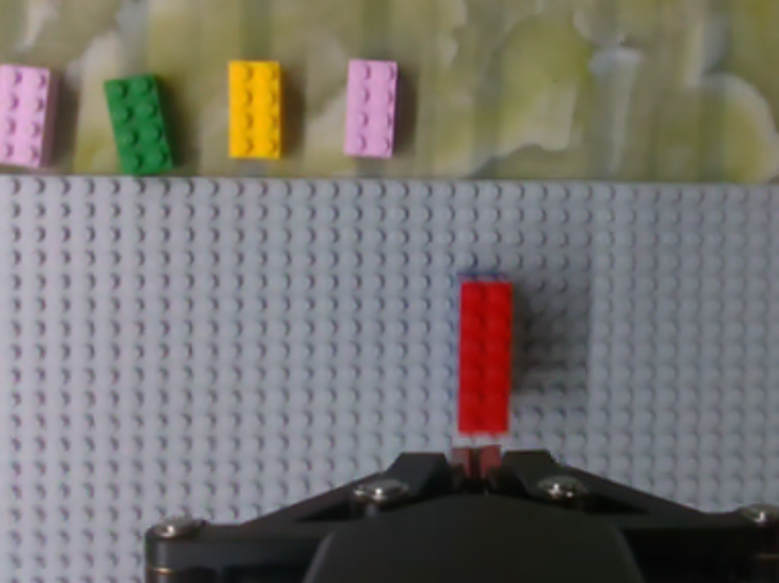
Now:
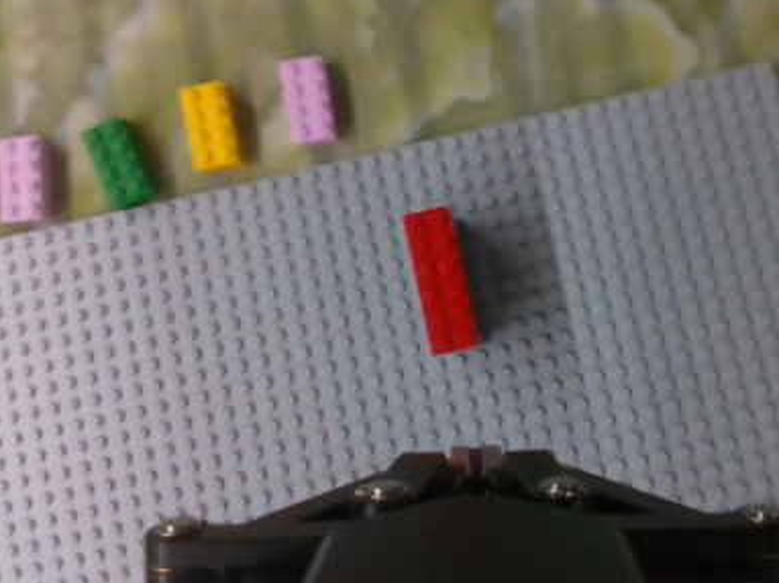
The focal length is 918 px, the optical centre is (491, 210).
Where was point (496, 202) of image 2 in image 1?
[545, 265]
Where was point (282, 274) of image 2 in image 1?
[299, 286]
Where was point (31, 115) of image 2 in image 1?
[43, 39]
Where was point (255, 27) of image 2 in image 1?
[326, 5]
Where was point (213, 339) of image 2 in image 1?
[211, 339]
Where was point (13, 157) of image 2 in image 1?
[15, 89]
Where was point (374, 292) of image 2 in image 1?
[394, 328]
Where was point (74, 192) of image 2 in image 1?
[79, 143]
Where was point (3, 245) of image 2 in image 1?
out of view
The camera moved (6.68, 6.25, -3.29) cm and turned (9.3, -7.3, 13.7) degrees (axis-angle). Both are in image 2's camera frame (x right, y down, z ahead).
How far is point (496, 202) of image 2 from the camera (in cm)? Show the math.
Match in image 1: (545, 265)
Lens distortion: small
Corrected for the turn = (545, 265) rotated by (-9.3, 7.3, -13.7) degrees = (696, 389)
Parallax in x = 696 − 496 = 200 px
Pixels from centre = 696 − 491 = 205 px
Depth = (focal length × move right − pixels from centre × move ahead) ÷ parallax = (918 × 6.68 − 205 × (-3.29)) ÷ 200 = (6132.24 − (-674.45)) ÷ 200 = 6806.69 ÷ 200 = 34.0 cm
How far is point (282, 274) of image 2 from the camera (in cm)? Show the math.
Match in image 1: (299, 286)
Lens distortion: small
Corrected for the turn = (299, 286) rotated by (-9.3, 7.3, -13.7) degrees = (455, 466)
Parallax in y = 466 − 274 = 192 px
Pixels from centre = 466 − 210 = 256 px
Depth = (focal length × move down − pixels from centre × move ahead) ÷ parallax = (918 × 6.25 − 256 × (-3.29)) ÷ 192 = (5737.5 − (-842.24)) ÷ 192 = 6579.74 ÷ 192 = 34.3 cm
